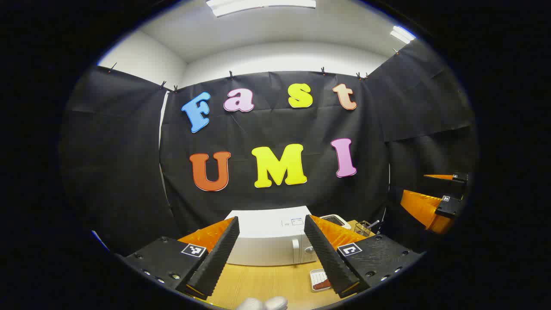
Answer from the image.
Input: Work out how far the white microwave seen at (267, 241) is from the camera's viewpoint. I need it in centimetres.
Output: Looks like 37.8 centimetres.
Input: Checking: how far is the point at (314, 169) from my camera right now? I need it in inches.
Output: I'd say 34.5 inches.
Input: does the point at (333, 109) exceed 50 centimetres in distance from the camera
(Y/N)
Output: Y
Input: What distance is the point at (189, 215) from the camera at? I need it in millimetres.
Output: I'd say 786 millimetres.
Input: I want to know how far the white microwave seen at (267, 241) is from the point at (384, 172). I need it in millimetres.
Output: Close to 947 millimetres.
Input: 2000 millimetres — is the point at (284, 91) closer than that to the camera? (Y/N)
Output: Y
